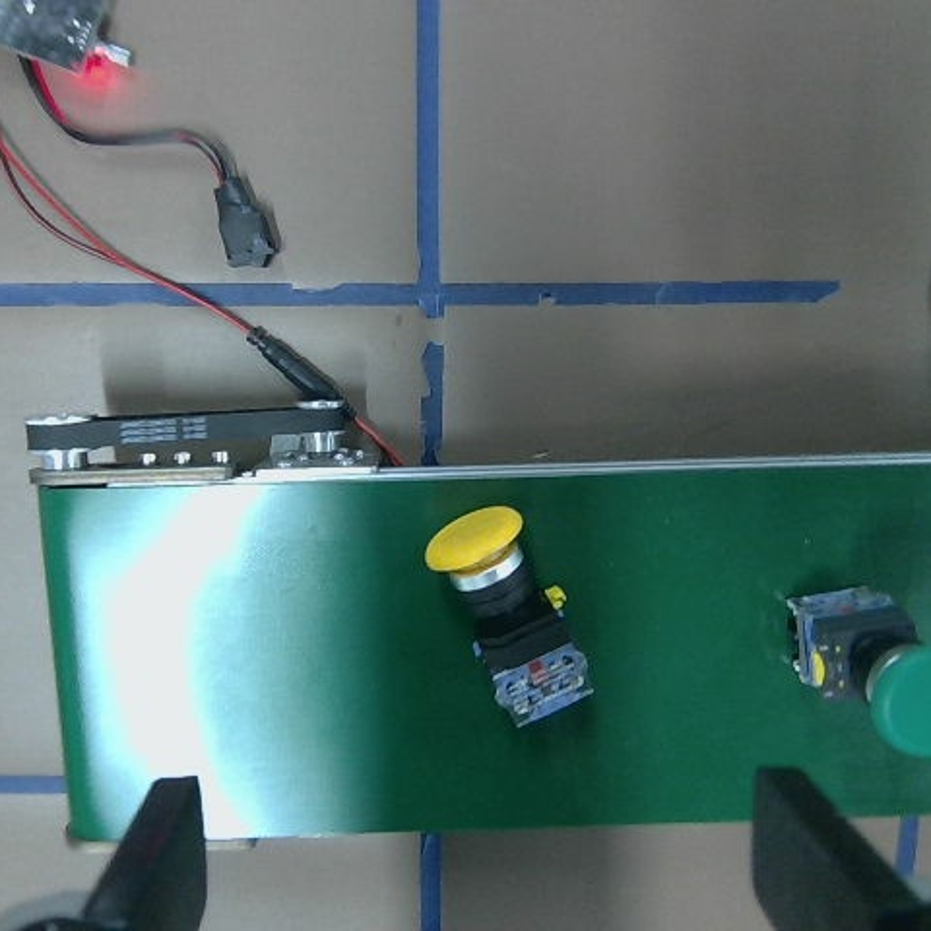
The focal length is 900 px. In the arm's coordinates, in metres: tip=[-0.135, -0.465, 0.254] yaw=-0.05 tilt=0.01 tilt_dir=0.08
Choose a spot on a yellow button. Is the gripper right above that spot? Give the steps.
Yellow button: at (476, 538)
Where the gripper would land: (432, 561)
Error right in the picture ≈ 0.017 m
Error up in the picture ≈ 0.009 m
Picture right, in the arm's axes = (cos(yaw), sin(yaw)) = (cos(-0.05), sin(-0.05)) = (0.999, -0.050)
Picture up, in the arm's axes = (-sin(yaw), cos(yaw)) = (0.050, 0.999)
Move = error right × picture right + error up × picture up = 0.017 × (0.999, -0.050) + 0.009 × (0.050, 0.999) = (0.017, 0.008) m
New position = tip + move = (-0.135, -0.465) + (0.017, 0.008) = (-0.118, -0.457) m
Distance to move = √(0.017² + 0.008²) = 0.019 m
Lined up (within 0.02 m)? 0.019 < 0.02, so yes
